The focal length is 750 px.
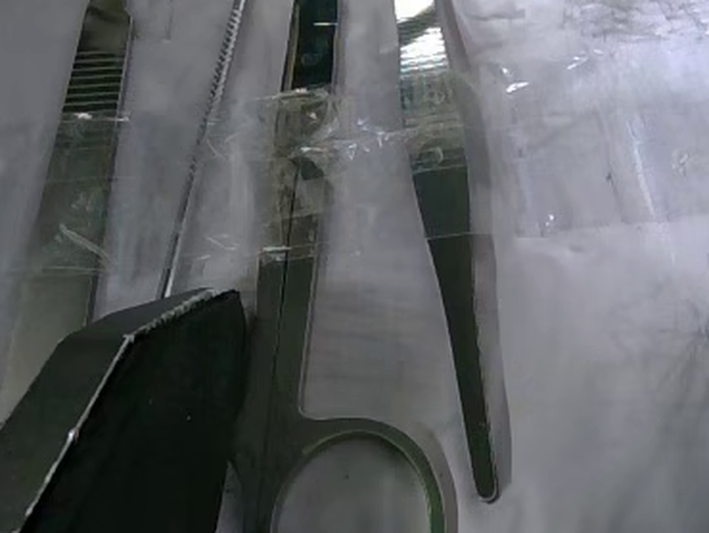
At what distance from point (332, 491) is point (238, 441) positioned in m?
0.013

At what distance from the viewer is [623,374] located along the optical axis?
3.70 inches

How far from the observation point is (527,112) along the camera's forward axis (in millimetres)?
115

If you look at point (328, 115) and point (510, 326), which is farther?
point (328, 115)

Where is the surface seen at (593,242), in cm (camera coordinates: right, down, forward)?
(3.3, -0.3, 10.3)

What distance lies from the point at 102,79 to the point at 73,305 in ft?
0.139

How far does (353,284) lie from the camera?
0.347ft

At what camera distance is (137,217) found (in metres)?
0.116

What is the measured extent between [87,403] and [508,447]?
0.051m

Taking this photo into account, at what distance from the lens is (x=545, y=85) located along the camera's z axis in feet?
0.385

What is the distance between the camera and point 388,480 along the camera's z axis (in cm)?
9.2

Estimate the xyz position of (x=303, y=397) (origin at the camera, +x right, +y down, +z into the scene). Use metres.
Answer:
(-0.006, 0.017, 0.099)

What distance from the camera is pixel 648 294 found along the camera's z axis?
98mm

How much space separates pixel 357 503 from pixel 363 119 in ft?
0.192

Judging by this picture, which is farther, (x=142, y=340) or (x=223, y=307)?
(x=223, y=307)

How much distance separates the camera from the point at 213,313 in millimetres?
95

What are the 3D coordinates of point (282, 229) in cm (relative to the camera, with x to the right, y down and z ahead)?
(-1.0, -0.6, 11.1)

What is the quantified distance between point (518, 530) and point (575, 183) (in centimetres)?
5.0

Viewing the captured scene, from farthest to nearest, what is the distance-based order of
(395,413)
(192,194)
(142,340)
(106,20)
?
(106,20) → (192,194) → (395,413) → (142,340)

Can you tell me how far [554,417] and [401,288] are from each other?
2.7 centimetres

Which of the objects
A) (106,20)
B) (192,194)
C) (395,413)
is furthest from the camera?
(106,20)

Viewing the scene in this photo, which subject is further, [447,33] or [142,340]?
[447,33]

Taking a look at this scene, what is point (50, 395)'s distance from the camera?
66 mm
